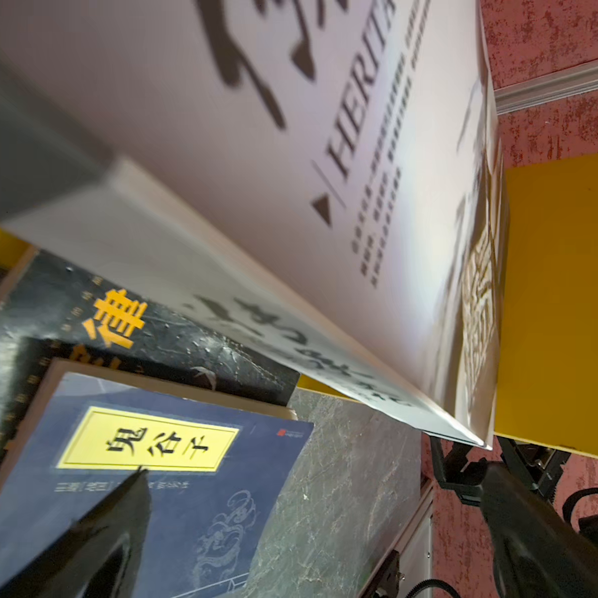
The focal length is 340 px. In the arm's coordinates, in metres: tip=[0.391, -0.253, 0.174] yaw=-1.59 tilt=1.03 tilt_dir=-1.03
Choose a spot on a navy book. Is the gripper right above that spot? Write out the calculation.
Navy book: pixel (109, 424)
Where the gripper would land: (115, 413)
Gap right in the picture ≈ -0.002 m
Gap up in the picture ≈ -0.005 m
Picture right, in the arm's axes = (cos(yaw), sin(yaw)) = (cos(-1.59), sin(-1.59)) = (-0.019, -1.000)
Picture up, in the arm's axes = (-sin(yaw), cos(yaw)) = (1.000, -0.019)
Move = gap right × picture right + gap up × picture up = -0.002 × (-0.019, -1.000) + (-0.005) × (1.000, -0.019) = (-0.005, 0.002) m
New position = tip + move = (0.391, -0.253) + (-0.005, 0.002) = (0.386, -0.251) m
Distance to move = √((-0.005)² + 0.002²) = 0.005 m
Lined up (within 0.02 m)? 0.005 < 0.02, so yes
